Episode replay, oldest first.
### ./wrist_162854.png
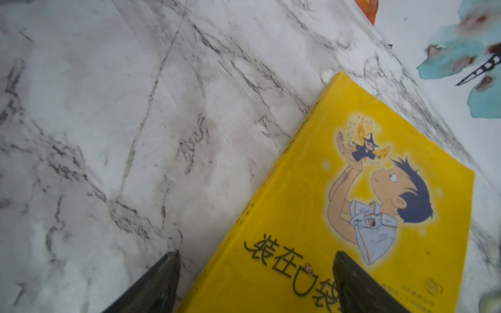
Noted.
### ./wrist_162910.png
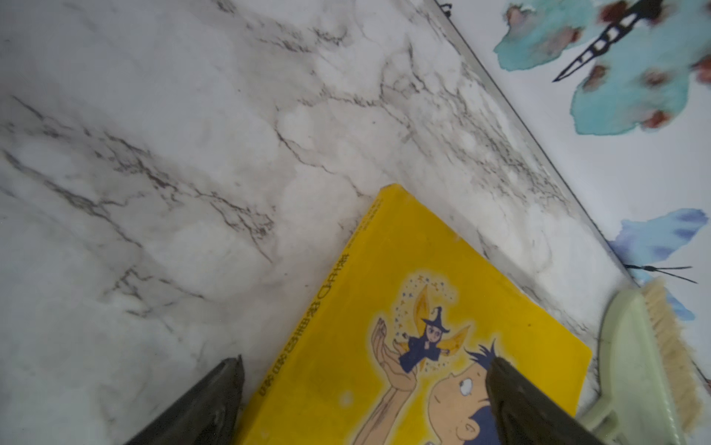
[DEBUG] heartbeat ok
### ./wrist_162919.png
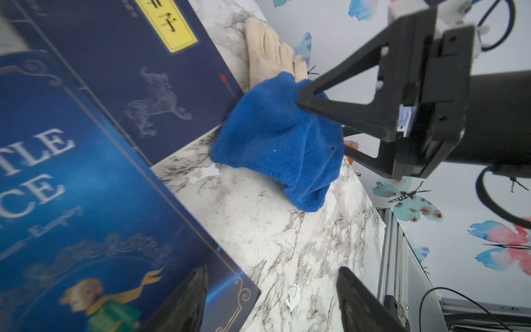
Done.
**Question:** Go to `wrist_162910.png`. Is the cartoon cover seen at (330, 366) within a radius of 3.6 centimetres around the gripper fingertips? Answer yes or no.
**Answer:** yes

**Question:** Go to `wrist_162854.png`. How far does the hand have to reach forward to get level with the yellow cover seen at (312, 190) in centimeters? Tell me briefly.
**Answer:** 3.1 centimetres.

